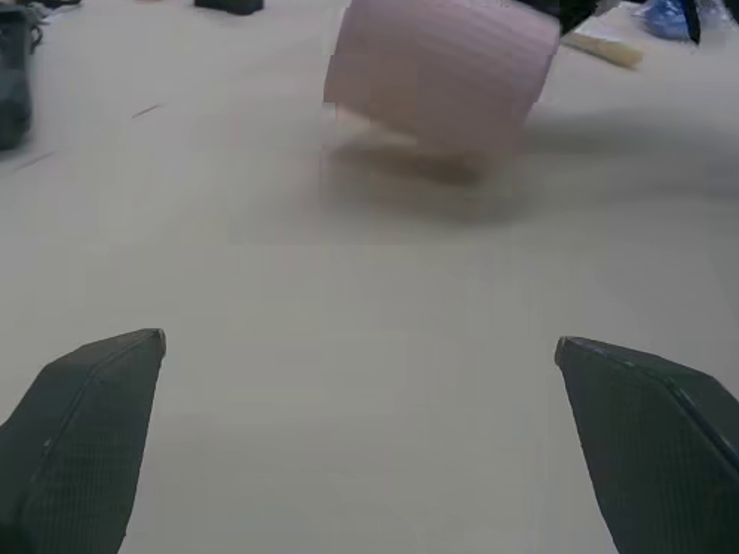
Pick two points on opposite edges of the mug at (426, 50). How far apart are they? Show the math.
True size ~ 10.0 cm
Opposite edges: (342, 15), (537, 96)
Size in the image = sqrt((537 - 342)**2 + (96 - 15)**2) = 211 px
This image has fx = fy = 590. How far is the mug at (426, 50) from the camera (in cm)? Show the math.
Depth = focal length * true size / size in the image = 590 * 10.0 / 211 = 28.0 cm
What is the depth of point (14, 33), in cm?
42.8
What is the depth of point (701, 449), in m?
0.066
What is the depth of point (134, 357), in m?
0.090
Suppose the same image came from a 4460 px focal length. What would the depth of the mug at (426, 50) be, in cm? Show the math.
Depth = focal length * true size / size in the image = 4460 * 10.0 / 211 = 211.4 cm
